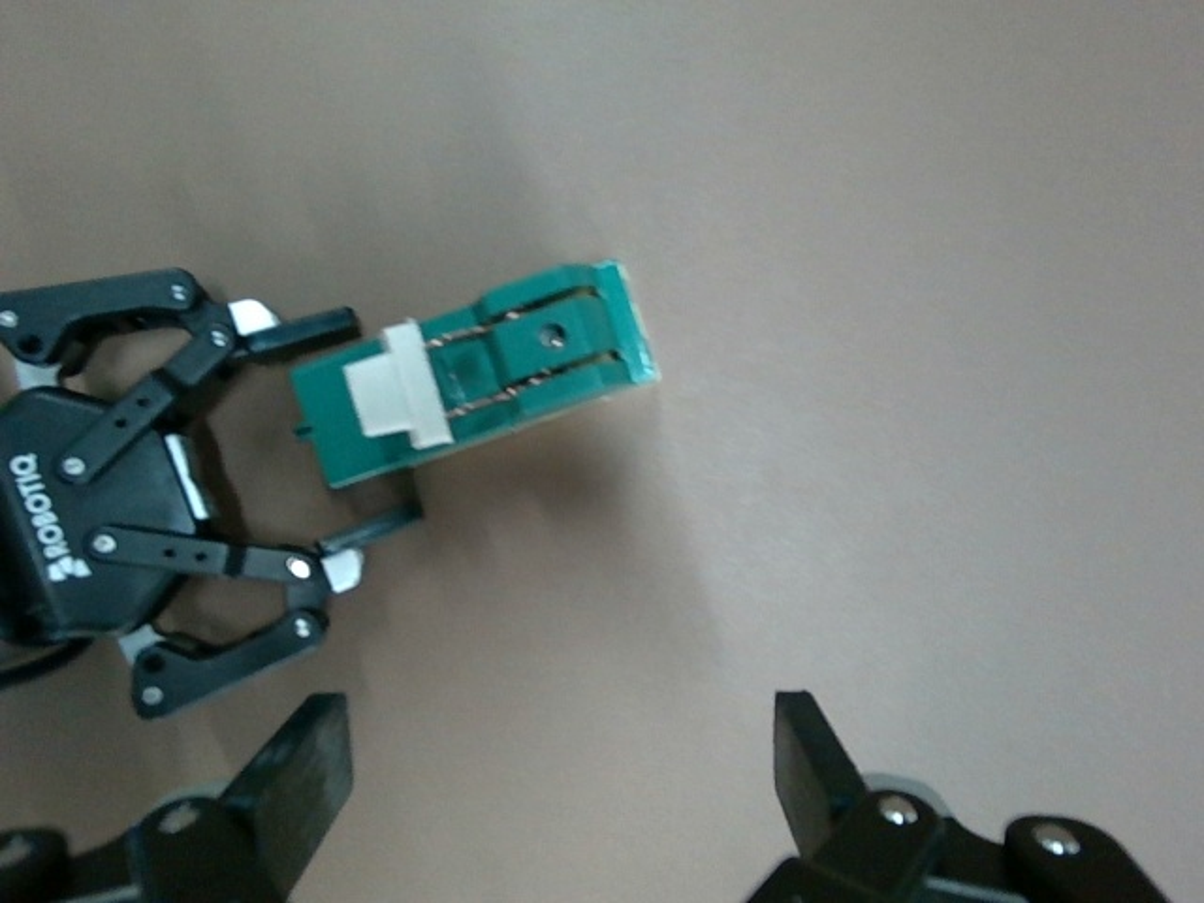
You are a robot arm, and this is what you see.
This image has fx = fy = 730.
The narrow green rectangular load switch less wide than 0.02 m? Write 1 for yes and 0 for no.
Answer: 0
What's the distance from my viewpoint to the narrow green rectangular load switch (metres)?
Answer: It's roughly 0.231 m from the lens.
How long is the narrow green rectangular load switch physically (metres)?
Answer: Looks like 0.125 m.
